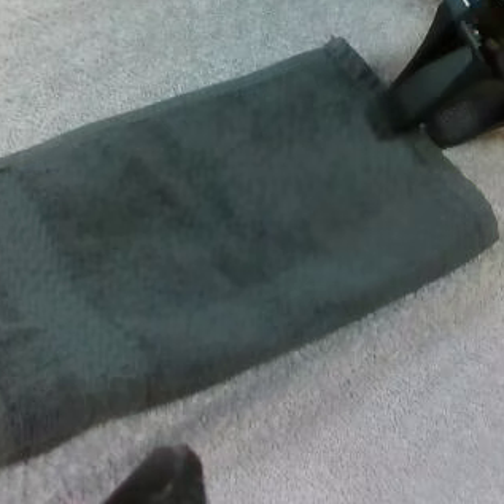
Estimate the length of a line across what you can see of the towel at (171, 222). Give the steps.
True size ≈ 12.7 cm
Edge pixels: (129, 115), (231, 374)
Size in the image = √((231 − 129)² + (374 − 115)²) = 278 px
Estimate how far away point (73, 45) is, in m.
0.463
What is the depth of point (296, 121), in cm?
49.1
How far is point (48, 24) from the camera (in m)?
0.462
